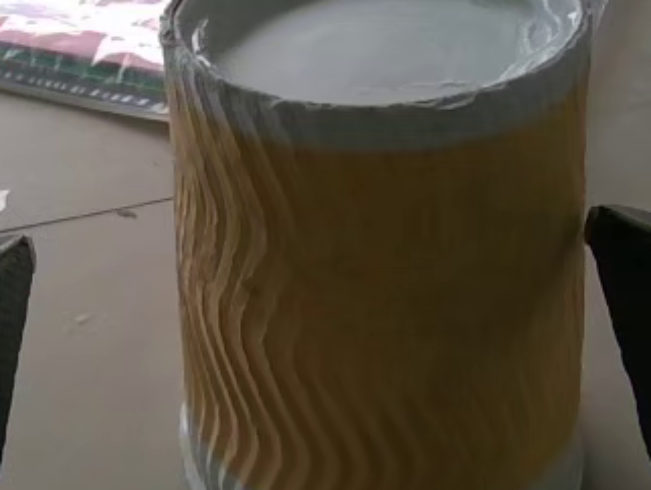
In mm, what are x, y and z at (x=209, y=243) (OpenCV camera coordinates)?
(-15, 0, 104)

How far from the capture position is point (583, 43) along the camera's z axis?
0.317 feet

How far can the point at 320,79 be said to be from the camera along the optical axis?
94 mm

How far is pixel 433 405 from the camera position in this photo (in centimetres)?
10.2

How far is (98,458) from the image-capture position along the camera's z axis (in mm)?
137

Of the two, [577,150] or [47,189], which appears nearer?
[577,150]

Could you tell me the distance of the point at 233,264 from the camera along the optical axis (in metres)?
0.101

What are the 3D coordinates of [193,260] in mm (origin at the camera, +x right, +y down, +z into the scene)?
(-19, 2, 110)

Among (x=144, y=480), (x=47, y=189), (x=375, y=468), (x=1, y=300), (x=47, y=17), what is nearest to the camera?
(x=1, y=300)

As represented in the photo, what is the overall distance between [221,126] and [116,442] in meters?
0.072

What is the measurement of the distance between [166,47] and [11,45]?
0.195 metres

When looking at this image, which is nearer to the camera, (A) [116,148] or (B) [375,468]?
(B) [375,468]

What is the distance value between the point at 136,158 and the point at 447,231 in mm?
154

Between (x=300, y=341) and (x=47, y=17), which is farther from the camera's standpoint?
(x=47, y=17)

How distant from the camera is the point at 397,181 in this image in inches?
3.48

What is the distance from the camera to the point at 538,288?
0.103 m

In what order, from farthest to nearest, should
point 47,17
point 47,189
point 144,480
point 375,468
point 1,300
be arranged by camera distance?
point 47,17 > point 47,189 > point 144,480 > point 375,468 > point 1,300

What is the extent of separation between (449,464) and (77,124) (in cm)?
18.0

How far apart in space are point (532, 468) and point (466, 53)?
59 mm

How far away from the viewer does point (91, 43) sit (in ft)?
0.865

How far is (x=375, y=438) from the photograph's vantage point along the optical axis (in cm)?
10.5

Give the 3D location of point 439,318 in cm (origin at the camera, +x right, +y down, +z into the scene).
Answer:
(1.3, 0.9, 9.7)
